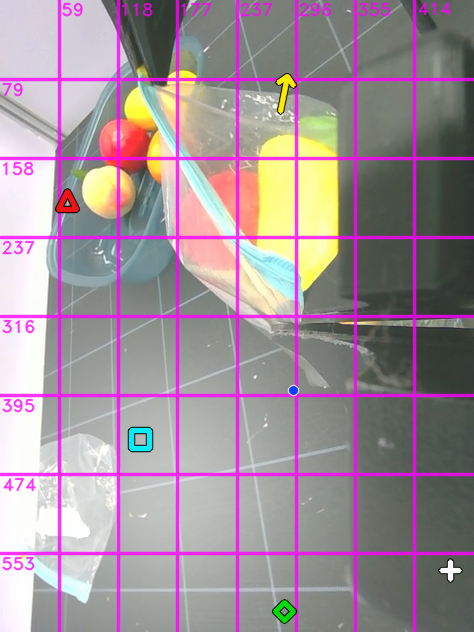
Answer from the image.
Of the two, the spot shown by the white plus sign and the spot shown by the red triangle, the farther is the spot shown by the red triangle.
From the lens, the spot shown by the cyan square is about 48.3 centimeters away.
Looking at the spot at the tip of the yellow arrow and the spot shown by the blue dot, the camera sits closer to the spot shown by the blue dot.
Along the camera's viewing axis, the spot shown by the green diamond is 32.5 centimeters out.
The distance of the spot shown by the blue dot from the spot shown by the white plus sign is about 34.8 centimeters.
